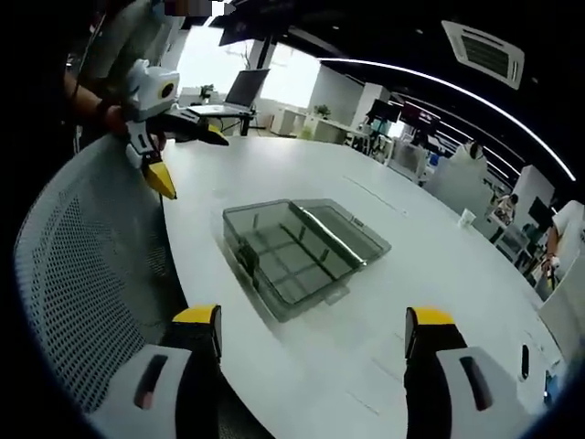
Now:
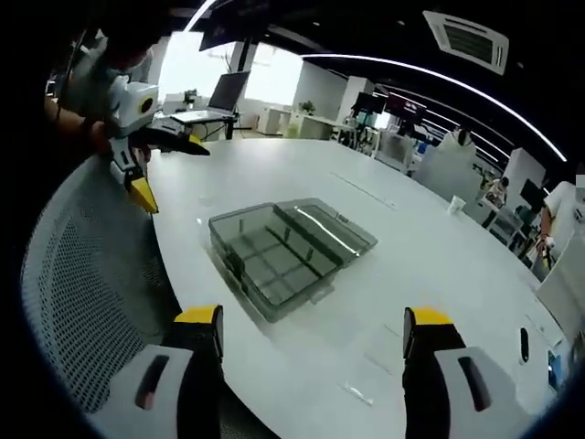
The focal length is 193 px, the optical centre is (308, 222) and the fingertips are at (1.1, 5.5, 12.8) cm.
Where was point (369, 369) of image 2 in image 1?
[377, 377]
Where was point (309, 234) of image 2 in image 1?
[324, 234]
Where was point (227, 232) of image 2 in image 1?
[241, 226]
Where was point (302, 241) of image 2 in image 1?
[317, 241]
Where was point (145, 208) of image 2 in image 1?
[162, 193]
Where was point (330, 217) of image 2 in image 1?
[345, 219]
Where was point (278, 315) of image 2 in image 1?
[290, 314]
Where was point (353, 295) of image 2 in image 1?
[364, 301]
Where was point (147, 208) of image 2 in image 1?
[164, 193]
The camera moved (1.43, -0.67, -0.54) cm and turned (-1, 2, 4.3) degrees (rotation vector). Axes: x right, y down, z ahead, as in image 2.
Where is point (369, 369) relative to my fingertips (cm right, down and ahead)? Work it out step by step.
Match in image 1: (377, 377)
Lens distortion: too large to triangulate
Depth ≈ 16.5 cm
Right of the camera ≈ 7.0 cm
Down from the camera ≈ 17.0 cm
Offset = (right, down, depth) - fingertips = (7.0, 17.0, 16.5) - (1.1, 5.5, 12.8) = (5.9, 11.5, 3.7) cm
Would the fingertips close on that exact spot? no
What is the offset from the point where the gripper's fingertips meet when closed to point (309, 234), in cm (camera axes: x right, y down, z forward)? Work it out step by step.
Match in image 1: (324, 234)
Lens distortion: small
Corrected for the turn = (324, 234) rotated by (1, -2, -4.3) degrees = (318, 230)
Parallax in x = 318 - 309 = 9 px, too small to triangulate
Depth ≈ 28.2 cm
Right of the camera = (x - centre x) × depth / focal length = (309 - 308) × 28.2 / 193 = 0.1 cm
Down from the camera = (y - centre y) × depth / focal length = (234 - 222) × 28.2 / 193 = 1.8 cm
Offset = (right, down, depth) - fingertips = (0.1, 1.8, 28.2) - (1.1, 5.5, 12.8) = (-1.0, -3.7, 15.4) cm
Would the fingertips close on that exact spot? no
